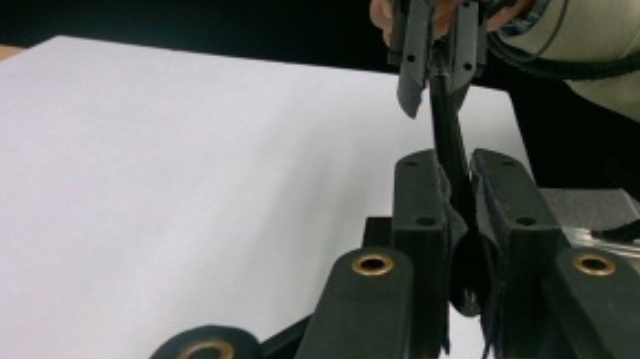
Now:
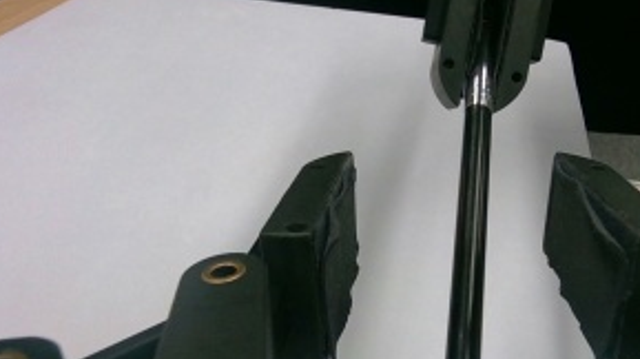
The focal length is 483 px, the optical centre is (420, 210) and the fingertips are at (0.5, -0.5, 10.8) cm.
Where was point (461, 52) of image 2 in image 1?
[420, 49]
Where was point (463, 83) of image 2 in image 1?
[423, 75]
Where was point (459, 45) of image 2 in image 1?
[417, 44]
